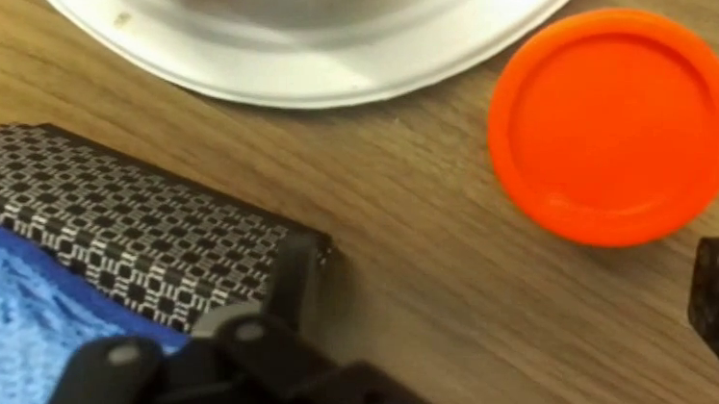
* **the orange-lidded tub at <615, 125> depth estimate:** 15 cm.
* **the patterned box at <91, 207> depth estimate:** 19 cm.
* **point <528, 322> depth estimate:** 23 cm.
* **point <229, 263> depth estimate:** 19 cm.
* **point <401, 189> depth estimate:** 22 cm.
